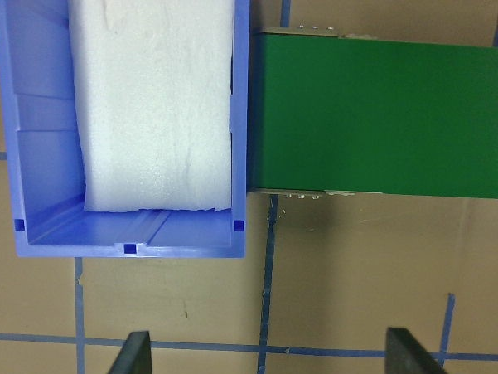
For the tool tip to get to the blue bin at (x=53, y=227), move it 19.2 centimeters to the left, 0.6 centimeters up and 21.6 centimeters forward.
